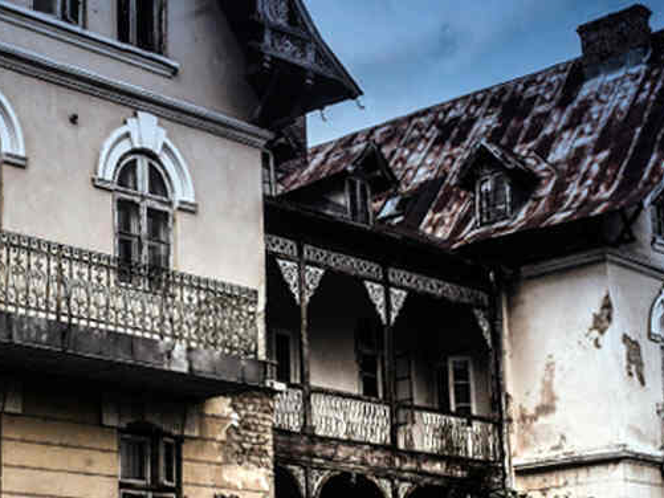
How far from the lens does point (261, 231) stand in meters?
19.7

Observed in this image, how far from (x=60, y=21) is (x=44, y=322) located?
4200 mm

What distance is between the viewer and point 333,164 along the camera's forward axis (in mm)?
26714

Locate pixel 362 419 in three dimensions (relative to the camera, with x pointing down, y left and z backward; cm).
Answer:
(269, -47, -2437)

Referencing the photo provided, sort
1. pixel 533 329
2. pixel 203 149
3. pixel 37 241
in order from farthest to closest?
pixel 533 329 → pixel 203 149 → pixel 37 241

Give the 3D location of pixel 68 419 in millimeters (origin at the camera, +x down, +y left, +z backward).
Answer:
(1877, 2900, -16662)

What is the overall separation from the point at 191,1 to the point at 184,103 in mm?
1623

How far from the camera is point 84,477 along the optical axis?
1672cm

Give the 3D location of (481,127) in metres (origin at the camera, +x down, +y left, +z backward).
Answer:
(-2.42, -2.96, -31.15)

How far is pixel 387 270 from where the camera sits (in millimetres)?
25205

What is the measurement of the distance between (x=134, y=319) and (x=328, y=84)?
5365 millimetres

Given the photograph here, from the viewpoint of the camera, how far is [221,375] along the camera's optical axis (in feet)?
56.6

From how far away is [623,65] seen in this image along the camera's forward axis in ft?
97.8

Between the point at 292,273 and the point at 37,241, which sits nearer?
the point at 37,241

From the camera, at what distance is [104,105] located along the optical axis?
59.3 ft

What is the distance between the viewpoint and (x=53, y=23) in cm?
1771

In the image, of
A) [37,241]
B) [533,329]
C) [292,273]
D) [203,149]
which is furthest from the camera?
[533,329]

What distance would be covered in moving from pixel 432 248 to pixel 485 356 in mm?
2840

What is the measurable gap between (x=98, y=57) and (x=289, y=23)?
3142 mm

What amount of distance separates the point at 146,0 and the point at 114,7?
2.67ft

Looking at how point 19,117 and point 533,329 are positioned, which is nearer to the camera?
point 19,117

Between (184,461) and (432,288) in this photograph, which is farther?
(432,288)

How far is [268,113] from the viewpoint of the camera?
67.4 ft
